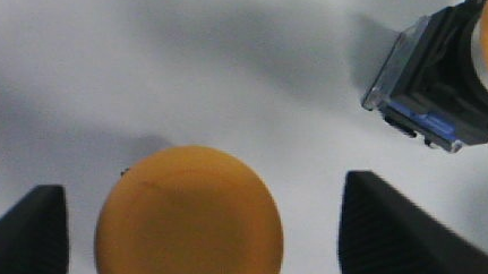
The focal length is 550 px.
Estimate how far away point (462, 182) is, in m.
0.20
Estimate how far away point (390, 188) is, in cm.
10.6
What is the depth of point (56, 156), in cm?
19.4
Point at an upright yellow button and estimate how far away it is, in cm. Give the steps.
Location: (188, 243)
Endpoints: (95, 245), (283, 245)
Size in pixels = 283 - 95 = 188 px
True size ≈ 4.0 cm
Depth = focal length × true size / size in pixels = 550 × 4.0 / 188 = 11.7 cm
